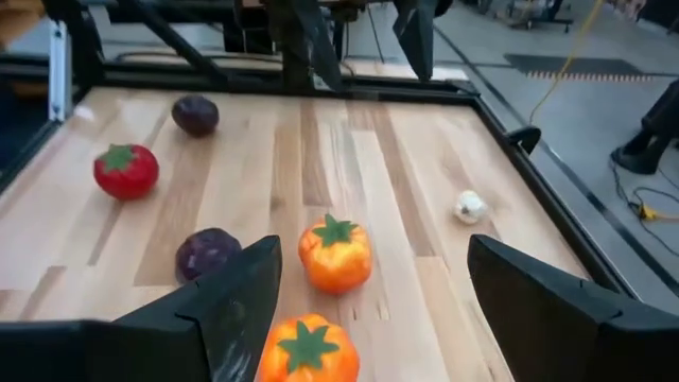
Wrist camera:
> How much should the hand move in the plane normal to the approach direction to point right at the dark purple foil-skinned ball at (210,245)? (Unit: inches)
left: 5.7, down: 4.5
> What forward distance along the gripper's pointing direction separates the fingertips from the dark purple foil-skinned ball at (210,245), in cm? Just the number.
20.9
